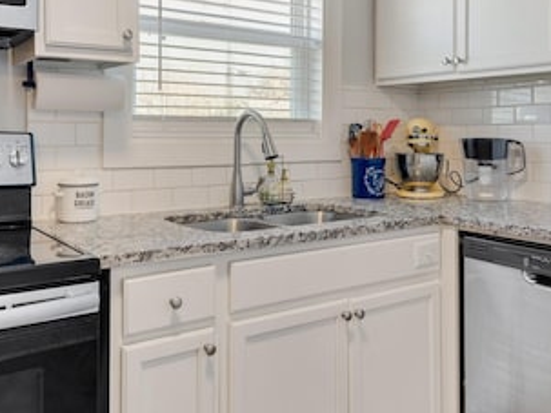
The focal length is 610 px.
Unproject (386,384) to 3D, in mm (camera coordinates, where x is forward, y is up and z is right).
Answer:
(2041, -558, 350)

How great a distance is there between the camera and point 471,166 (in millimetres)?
2692

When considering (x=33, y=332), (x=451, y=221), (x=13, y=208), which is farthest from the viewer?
(x=451, y=221)

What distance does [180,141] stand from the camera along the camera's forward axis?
225 cm

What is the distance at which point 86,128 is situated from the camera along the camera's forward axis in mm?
2015

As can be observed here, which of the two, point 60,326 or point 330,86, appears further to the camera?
point 330,86

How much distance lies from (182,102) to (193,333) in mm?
982

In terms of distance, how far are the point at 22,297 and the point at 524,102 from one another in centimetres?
214

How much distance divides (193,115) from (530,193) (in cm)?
144

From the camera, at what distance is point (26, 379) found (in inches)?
52.0

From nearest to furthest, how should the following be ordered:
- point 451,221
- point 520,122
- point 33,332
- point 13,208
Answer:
point 33,332, point 13,208, point 451,221, point 520,122

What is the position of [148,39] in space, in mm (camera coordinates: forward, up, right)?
(2166, 618, -471)

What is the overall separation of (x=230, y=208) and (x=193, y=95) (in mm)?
456

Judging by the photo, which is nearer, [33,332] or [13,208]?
[33,332]

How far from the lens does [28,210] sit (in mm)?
1797

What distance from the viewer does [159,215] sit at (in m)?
2.13

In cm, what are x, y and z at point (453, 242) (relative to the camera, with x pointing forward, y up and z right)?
(214, -12, 61)

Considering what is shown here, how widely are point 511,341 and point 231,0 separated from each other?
5.18 feet

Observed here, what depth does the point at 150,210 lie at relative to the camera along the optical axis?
219 cm

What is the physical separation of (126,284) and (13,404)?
0.34 meters

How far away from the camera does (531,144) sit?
2.58 meters

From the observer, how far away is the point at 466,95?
281 cm

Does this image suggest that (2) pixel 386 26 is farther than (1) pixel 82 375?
Yes
